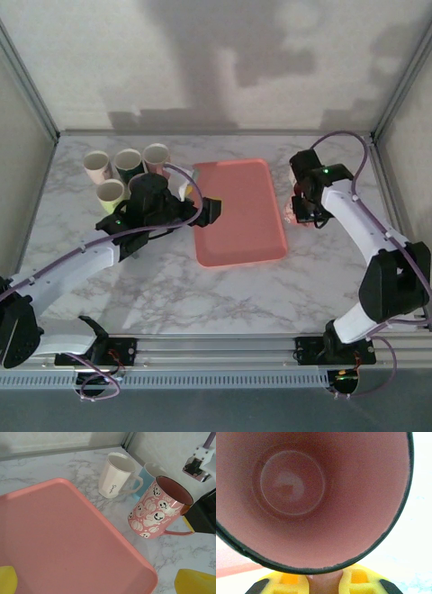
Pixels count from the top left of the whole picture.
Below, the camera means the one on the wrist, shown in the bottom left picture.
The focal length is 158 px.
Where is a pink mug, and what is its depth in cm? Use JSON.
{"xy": [155, 509], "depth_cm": 30.6}
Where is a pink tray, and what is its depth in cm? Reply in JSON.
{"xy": [58, 548], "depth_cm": 34.3}
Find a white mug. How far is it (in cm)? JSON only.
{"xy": [116, 480], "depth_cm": 41.1}
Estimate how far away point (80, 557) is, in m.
0.34
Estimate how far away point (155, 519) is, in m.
0.32
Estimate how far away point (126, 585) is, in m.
0.34
